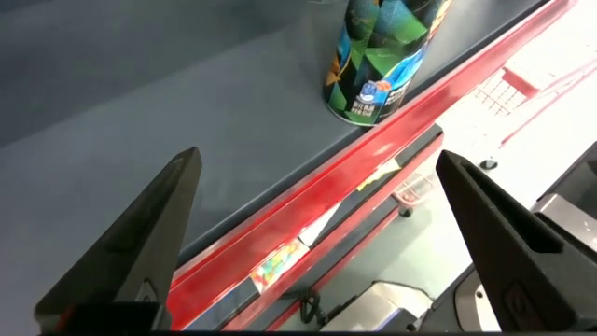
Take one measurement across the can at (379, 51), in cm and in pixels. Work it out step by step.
Actual size ≈ 5.8 cm
Opposite edges: (340, 33), (417, 69)
Size in pixels = √((417 - 340)² + (69 - 33)²) = 85 px
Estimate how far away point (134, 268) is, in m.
0.075
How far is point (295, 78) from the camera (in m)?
0.269
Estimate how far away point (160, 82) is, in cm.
25.1
